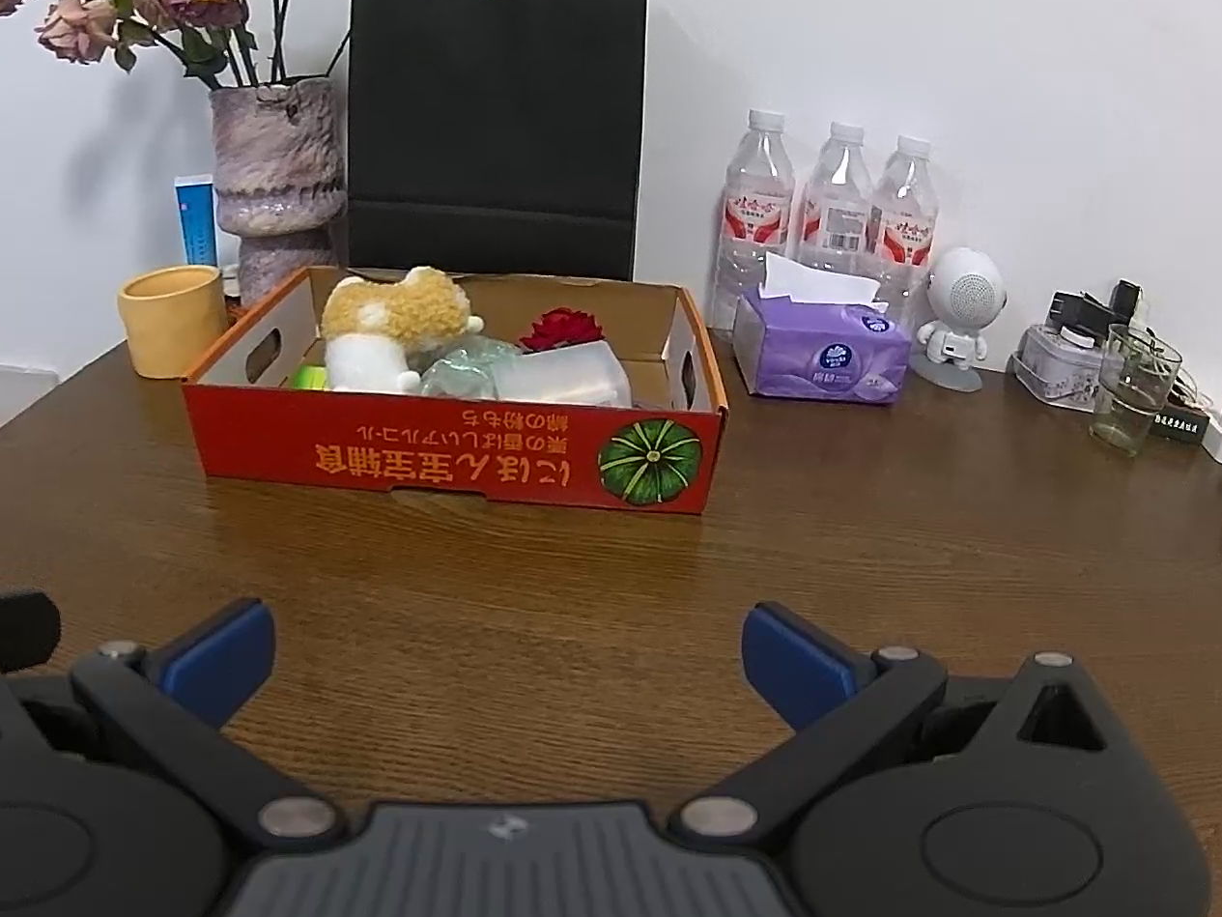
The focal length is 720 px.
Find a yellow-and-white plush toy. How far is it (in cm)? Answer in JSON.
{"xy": [373, 326], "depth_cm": 47.5}
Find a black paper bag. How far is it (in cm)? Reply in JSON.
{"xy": [497, 116], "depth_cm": 55.4}
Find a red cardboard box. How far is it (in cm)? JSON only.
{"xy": [646, 456], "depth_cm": 40.9}
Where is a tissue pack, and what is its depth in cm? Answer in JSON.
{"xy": [829, 352], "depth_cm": 54.5}
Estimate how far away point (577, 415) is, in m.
0.399
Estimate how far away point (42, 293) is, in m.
0.901
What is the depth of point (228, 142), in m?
0.605
